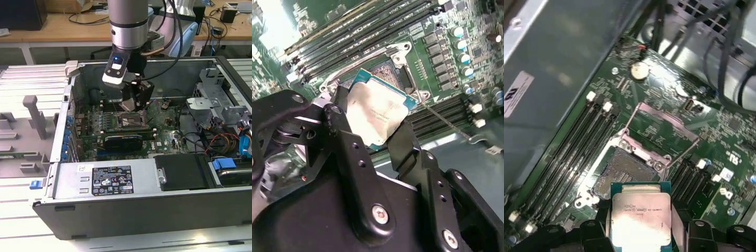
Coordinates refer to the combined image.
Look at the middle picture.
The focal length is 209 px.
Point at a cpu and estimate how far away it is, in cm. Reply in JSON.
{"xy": [377, 112], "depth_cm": 14.7}
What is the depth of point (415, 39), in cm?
19.4
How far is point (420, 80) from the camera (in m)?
0.214
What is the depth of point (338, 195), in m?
0.072
